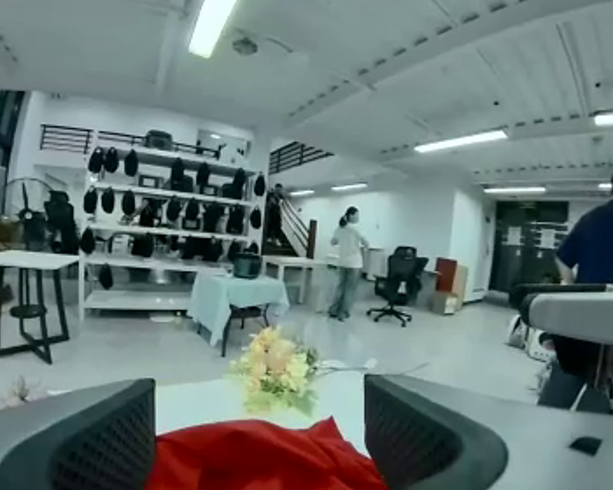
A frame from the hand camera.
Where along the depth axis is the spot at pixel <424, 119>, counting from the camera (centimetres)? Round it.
334 centimetres, roughly.
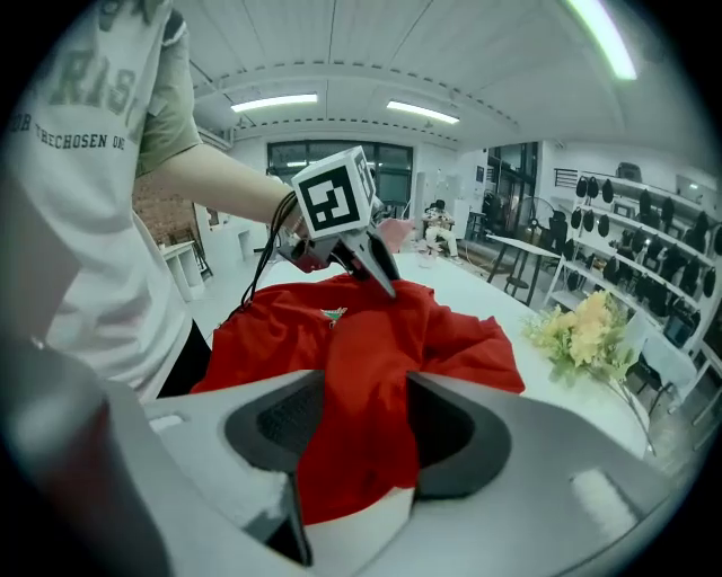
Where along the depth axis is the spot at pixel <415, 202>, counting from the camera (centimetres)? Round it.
393 centimetres, roughly.
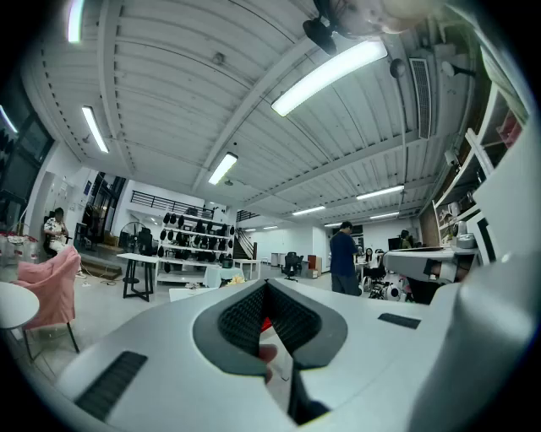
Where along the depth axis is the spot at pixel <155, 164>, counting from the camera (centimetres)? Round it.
249 centimetres, roughly.
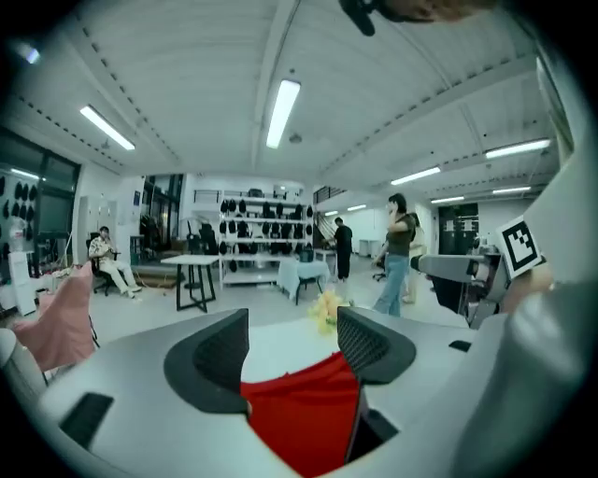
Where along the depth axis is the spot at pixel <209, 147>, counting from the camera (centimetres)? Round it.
234 centimetres, roughly.
